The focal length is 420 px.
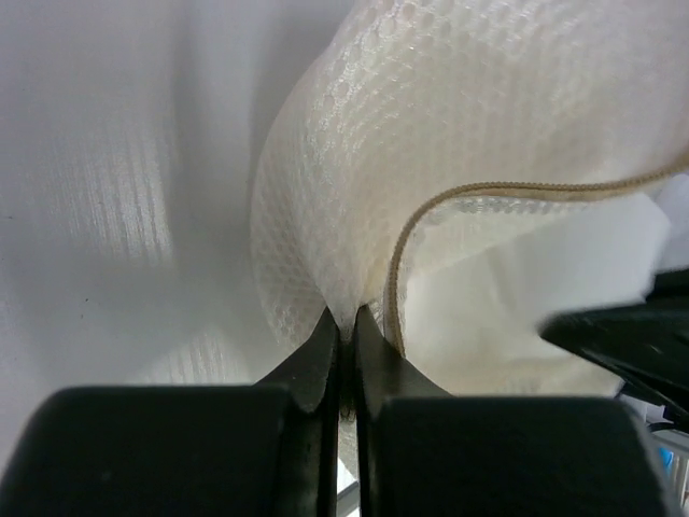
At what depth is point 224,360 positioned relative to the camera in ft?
0.509

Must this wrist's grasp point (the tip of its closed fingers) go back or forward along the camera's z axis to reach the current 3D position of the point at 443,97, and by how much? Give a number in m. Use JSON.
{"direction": "forward", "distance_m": 0.026}

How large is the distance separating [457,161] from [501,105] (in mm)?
31

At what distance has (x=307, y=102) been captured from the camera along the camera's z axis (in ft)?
0.498

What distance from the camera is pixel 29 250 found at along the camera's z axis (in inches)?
4.34

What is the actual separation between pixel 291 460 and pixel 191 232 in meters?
0.109

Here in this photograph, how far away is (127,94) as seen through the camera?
120 millimetres

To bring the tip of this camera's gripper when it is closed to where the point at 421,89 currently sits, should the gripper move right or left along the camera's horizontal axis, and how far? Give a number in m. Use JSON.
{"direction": "right", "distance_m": 0.030}

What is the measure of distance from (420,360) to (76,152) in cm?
17.0

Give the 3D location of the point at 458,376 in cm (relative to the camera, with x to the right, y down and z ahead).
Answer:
(5.7, 6.1, 22.2)

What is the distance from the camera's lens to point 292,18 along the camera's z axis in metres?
0.151

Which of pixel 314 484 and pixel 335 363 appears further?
pixel 335 363

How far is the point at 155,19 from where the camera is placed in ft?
0.399

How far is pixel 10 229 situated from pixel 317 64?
11.2 cm

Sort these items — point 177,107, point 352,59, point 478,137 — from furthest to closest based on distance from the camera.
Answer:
1. point 478,137
2. point 352,59
3. point 177,107

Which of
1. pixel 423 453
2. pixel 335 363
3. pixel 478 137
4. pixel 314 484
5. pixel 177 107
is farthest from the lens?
pixel 478 137

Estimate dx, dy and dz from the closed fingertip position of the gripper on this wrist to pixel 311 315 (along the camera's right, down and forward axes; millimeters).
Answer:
(-13, 2, 7)

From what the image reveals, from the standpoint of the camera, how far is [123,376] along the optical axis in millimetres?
131

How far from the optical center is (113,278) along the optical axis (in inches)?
4.93

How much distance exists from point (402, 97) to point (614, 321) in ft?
0.363

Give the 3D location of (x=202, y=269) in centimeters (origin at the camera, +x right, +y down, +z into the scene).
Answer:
(-5.0, 0.3, 14.4)

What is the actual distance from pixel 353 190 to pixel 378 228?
0.062ft

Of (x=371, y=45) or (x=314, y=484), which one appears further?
(x=371, y=45)

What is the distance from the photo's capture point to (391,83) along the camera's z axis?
0.536 ft

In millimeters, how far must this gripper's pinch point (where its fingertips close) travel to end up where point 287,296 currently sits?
24

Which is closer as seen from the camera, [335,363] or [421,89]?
[335,363]

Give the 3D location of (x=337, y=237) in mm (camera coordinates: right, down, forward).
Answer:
(-5, -8, 147)
